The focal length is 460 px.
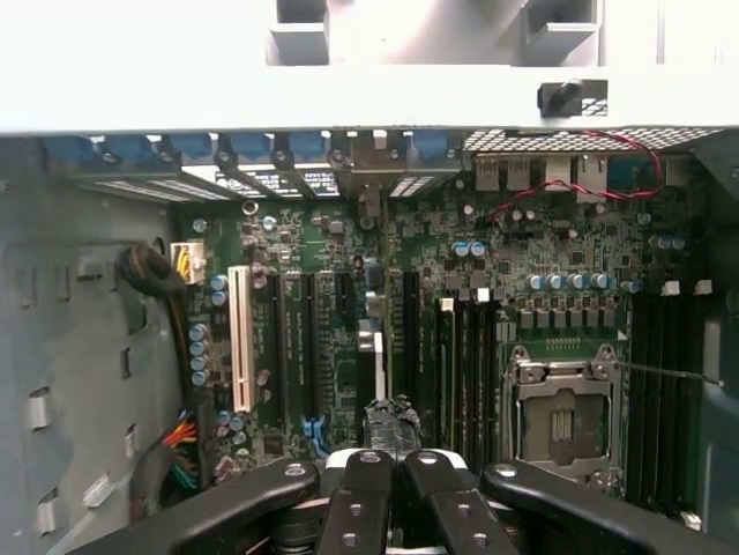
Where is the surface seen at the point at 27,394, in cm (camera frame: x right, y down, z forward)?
(-11.6, 3.8, 15.3)

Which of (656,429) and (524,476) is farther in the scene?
(656,429)

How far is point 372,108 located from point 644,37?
0.865 feet

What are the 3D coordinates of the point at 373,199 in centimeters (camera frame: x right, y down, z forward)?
(0.2, -3.7, 20.3)

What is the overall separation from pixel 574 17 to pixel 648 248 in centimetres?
14.2

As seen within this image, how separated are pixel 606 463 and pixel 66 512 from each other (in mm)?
293

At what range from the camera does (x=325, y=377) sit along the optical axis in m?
0.281

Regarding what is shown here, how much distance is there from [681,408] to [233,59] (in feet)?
1.170

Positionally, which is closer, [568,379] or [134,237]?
[134,237]

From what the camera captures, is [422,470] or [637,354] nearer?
[422,470]

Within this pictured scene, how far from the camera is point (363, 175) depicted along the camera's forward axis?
171 mm

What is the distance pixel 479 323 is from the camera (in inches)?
10.89

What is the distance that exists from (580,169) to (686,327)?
0.128 m

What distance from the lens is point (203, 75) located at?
0.120 metres

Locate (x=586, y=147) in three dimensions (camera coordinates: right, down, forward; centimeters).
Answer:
(11.3, -7.0, 23.5)

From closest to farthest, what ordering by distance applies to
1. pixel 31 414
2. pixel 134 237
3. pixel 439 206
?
pixel 31 414 < pixel 134 237 < pixel 439 206

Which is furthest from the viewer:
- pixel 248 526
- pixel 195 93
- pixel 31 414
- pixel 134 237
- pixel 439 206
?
pixel 439 206

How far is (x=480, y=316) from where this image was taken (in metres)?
0.275

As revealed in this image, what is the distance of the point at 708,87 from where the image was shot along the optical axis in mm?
124

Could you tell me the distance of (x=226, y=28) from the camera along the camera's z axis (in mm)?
276

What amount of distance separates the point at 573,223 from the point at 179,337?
0.248 meters

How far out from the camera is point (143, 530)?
79 millimetres

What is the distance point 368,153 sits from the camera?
0.163m
